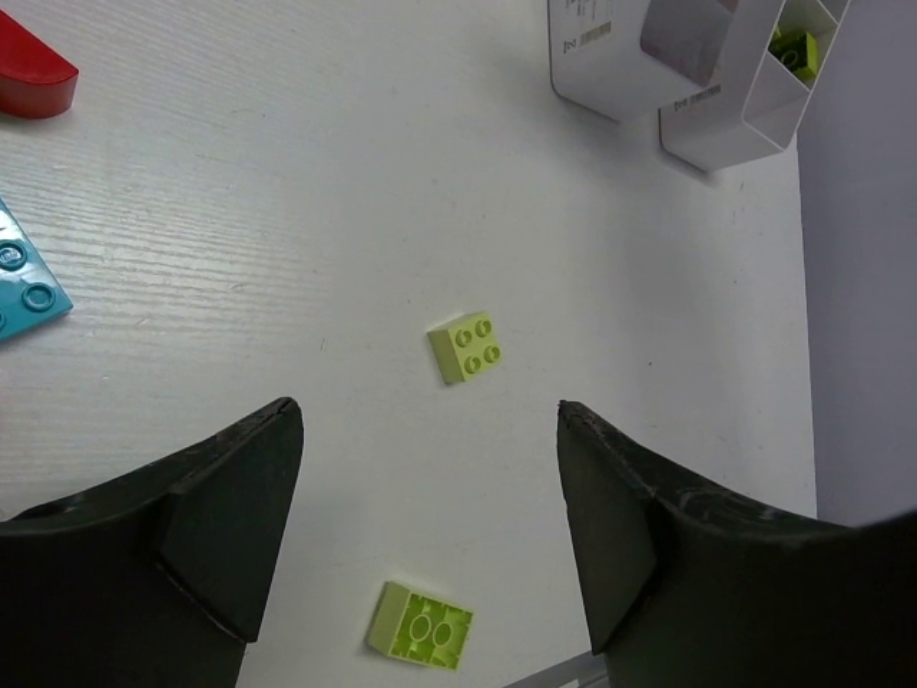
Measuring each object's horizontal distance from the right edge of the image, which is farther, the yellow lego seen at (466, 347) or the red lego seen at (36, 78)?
the red lego
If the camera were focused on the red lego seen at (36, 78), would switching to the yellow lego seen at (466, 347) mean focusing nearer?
no
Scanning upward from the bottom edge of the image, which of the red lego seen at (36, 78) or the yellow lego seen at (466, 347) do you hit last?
the red lego
